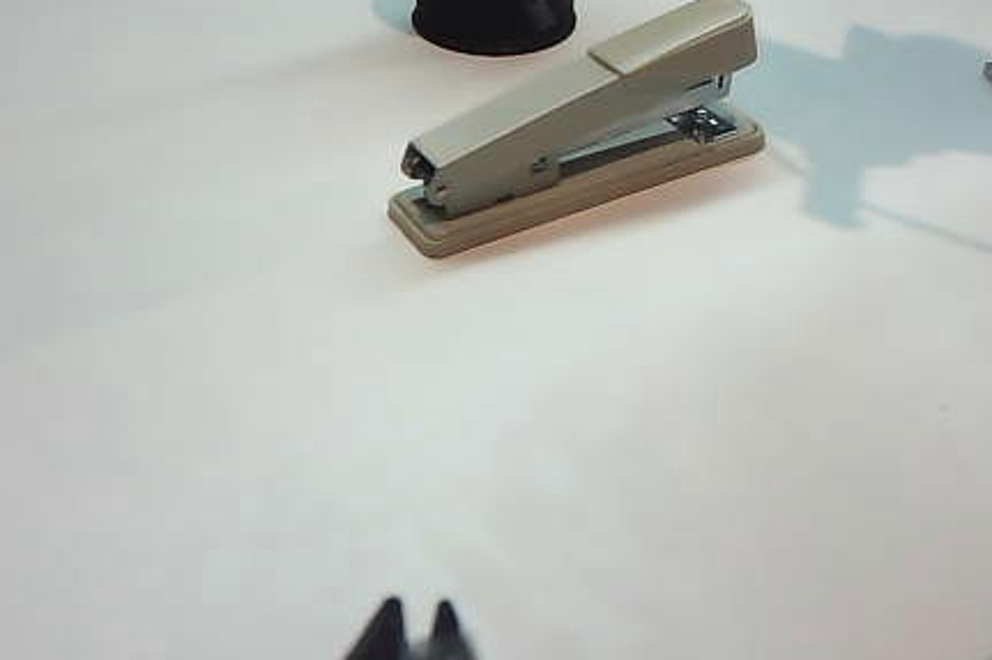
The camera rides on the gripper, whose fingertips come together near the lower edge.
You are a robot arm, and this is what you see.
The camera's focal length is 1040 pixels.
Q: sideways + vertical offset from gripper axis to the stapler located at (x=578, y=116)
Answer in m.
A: It's 0.029 m right and 0.070 m down.
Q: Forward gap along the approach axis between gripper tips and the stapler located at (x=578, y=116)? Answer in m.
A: I'd say 0.285 m.
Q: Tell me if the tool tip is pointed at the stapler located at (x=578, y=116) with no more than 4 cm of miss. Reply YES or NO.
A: NO
